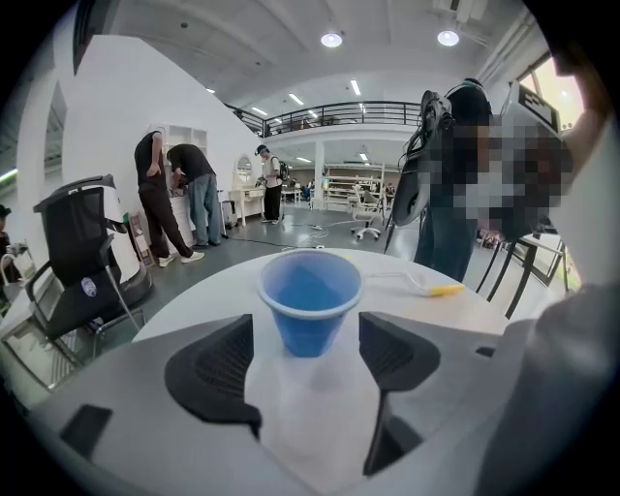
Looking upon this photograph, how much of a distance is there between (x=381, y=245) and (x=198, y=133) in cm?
361.2

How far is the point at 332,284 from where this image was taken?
11.5cm

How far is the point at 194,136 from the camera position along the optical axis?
169.8cm

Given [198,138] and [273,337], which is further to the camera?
[198,138]

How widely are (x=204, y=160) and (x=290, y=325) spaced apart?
7.247ft

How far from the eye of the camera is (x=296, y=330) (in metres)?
0.082

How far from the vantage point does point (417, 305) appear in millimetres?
168

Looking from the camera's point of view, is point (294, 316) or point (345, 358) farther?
point (345, 358)

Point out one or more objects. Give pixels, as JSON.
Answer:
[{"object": "black chair", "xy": [84, 253]}, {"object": "cup", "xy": [310, 301]}, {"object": "brush", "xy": [445, 290]}]

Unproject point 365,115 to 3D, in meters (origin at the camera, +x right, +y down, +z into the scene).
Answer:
(1.815, -4.153, 3.532)

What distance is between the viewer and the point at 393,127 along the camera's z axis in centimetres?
307.1

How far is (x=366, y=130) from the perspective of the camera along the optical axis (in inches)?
136.02

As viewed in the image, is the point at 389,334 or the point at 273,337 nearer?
the point at 389,334

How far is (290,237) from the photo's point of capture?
237.1cm

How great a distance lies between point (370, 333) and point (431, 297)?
18.6 centimetres

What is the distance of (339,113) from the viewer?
12.549 ft

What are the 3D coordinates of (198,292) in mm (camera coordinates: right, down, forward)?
(-157, 65, 174)

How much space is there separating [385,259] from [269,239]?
2123 mm
